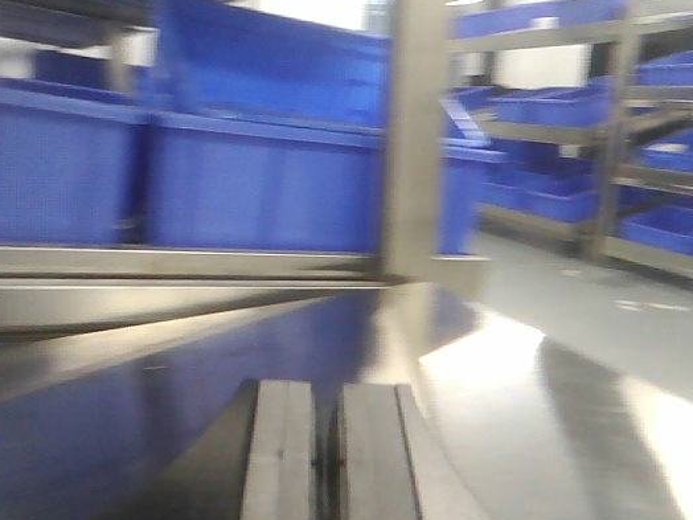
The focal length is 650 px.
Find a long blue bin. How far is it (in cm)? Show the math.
Location: (3, 164)
Edges: (12, 240), (23, 91)
Span in pixels = √((23 - 12)² + (240 - 91)²) = 149 px
Real span ≈ 14.3 cm
Distance from the camera = focal length · real span / span in pixels = 650 · 14.3 / 149 = 62.4 cm
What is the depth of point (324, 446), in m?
0.096
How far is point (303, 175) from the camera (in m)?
0.763
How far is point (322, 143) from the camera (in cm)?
76.7
